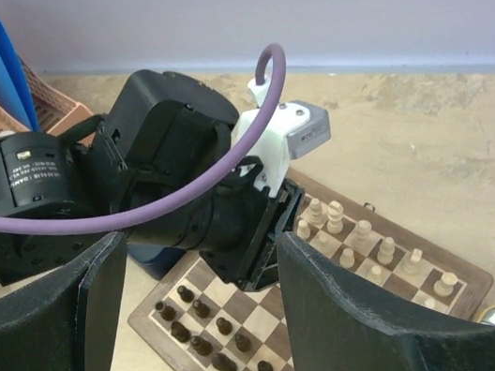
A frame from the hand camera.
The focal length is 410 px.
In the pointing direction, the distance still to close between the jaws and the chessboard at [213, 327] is 0.09 m.
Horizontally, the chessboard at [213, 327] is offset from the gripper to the right.
